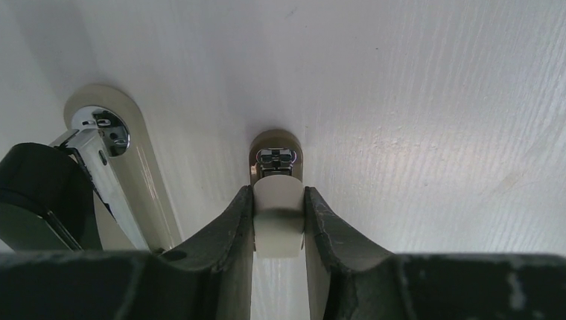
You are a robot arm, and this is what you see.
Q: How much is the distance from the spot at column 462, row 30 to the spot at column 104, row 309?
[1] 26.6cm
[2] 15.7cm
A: 2
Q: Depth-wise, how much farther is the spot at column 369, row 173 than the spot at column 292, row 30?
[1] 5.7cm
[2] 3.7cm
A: 2
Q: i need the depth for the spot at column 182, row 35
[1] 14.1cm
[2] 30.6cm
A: 1
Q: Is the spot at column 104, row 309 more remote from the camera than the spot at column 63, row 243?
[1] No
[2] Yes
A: 1
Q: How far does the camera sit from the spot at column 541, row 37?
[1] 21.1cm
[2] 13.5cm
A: 2
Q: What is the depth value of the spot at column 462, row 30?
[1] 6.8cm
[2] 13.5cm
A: 2
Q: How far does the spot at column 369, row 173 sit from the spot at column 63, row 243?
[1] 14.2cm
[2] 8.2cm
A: 1
